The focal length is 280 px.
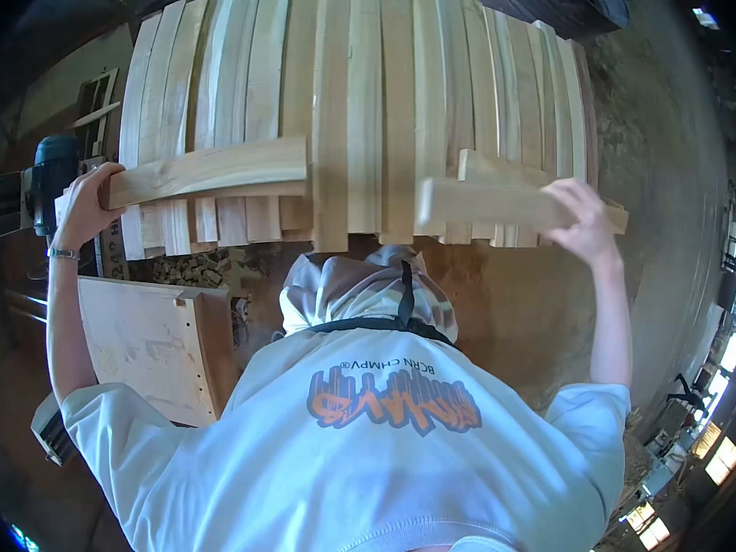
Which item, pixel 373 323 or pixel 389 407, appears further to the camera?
pixel 373 323

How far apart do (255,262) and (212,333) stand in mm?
799

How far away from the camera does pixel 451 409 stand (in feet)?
0.859

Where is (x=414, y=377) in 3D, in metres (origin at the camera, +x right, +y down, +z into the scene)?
(0.052, 0.115, 0.302)

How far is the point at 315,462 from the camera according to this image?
177 millimetres

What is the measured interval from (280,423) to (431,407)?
0.151 meters

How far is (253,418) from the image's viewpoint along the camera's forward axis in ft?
0.810

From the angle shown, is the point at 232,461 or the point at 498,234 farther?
the point at 498,234

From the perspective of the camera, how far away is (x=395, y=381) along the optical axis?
0.935 ft

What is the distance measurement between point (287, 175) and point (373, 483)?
0.953 feet

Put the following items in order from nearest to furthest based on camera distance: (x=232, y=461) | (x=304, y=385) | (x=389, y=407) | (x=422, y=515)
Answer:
(x=422, y=515) → (x=232, y=461) → (x=389, y=407) → (x=304, y=385)

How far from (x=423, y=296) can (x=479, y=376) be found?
0.186 m

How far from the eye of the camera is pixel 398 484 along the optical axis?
0.160 meters

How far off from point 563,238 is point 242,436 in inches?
18.12

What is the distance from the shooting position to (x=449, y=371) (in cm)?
32.8

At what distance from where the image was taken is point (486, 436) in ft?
0.722

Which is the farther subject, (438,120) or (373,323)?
(373,323)

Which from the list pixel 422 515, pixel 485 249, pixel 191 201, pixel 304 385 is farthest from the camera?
pixel 485 249

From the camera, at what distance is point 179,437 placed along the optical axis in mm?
204

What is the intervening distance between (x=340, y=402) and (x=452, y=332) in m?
0.295

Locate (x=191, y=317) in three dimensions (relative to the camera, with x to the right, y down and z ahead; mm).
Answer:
(-374, 88, 509)

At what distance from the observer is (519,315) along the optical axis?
5.309ft

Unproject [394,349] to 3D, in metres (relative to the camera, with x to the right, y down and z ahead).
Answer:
(0.035, 0.096, 0.357)
